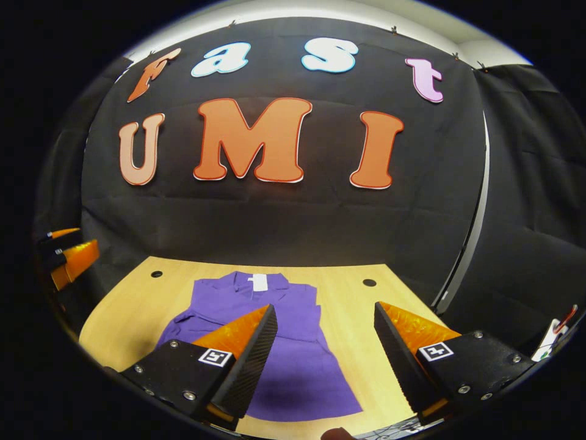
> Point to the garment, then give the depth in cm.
(x=293, y=348), 34.6 centimeters
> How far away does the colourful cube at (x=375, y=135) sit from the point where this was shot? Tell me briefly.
The camera can't see the colourful cube from here.
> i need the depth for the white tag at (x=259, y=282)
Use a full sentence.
From where the picture was taken, the white tag at (x=259, y=282) is about 63.7 centimeters away.
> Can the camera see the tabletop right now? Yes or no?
Yes.
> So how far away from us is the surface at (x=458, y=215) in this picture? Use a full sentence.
The surface at (x=458, y=215) lies at roughly 65.3 centimeters from the camera.
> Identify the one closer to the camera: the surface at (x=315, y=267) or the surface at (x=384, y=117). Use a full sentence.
Checking the surface at (x=315, y=267) against the surface at (x=384, y=117), the one with less depth is the surface at (x=384, y=117).
